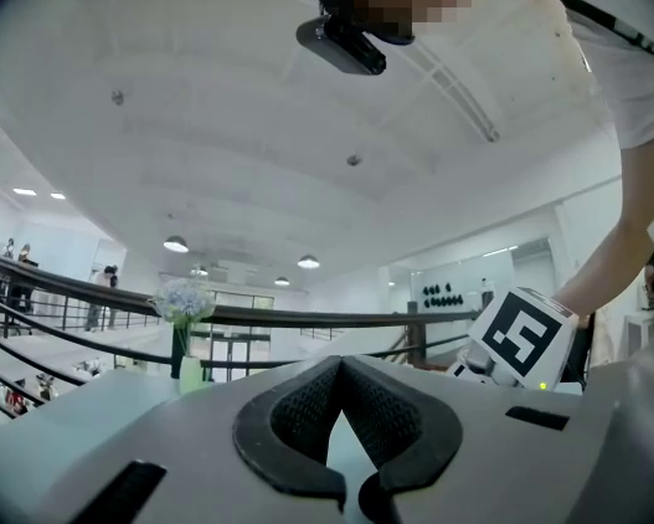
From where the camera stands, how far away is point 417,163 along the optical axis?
306.3 cm

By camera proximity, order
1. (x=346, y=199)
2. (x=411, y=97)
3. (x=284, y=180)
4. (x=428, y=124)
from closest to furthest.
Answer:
(x=411, y=97) → (x=428, y=124) → (x=284, y=180) → (x=346, y=199)

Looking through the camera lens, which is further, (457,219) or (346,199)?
(346,199)

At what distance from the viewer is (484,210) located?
6.783 feet

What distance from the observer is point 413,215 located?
3169 mm

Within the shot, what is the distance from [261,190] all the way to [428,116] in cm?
338.4

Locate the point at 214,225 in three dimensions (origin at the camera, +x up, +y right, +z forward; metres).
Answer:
(1.009, -3.114, 4.712)

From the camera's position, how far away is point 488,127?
6.082 feet

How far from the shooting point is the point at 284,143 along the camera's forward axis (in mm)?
2714

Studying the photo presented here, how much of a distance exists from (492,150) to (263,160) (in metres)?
3.66

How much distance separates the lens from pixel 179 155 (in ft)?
8.33

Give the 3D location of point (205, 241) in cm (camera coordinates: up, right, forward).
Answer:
(65.5, -387.9, 540.9)

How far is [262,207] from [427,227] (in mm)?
3657

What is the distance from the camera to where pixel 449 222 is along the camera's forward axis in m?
2.54

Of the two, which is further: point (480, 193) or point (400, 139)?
point (400, 139)

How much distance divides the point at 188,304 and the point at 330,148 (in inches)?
127.78

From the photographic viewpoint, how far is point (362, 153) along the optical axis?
9.725 feet
